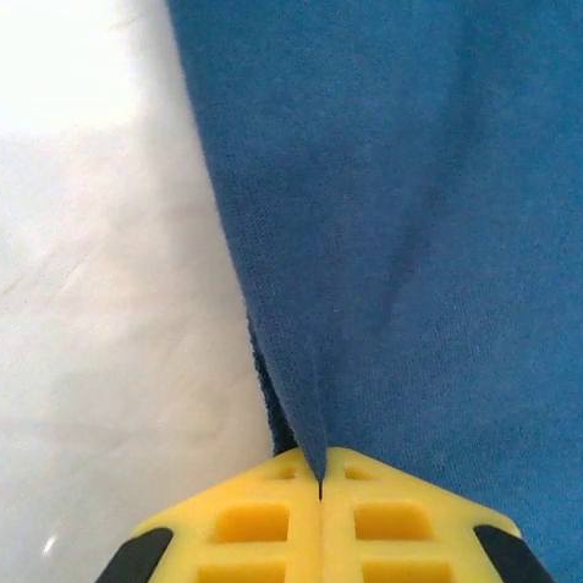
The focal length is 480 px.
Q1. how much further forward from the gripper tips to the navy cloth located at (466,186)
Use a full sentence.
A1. The navy cloth lies ahead of the gripper tips, along the gripper axis, by 0.028 meters.

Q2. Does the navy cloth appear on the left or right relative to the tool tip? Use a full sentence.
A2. For alignment with the navy cloth, the direction of travel is right.

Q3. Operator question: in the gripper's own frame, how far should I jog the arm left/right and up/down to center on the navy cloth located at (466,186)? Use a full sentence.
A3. To line the gripper up with the navy cloth located at (466,186) in its own frame, it should move 0.029 meters right and 0.050 meters up.

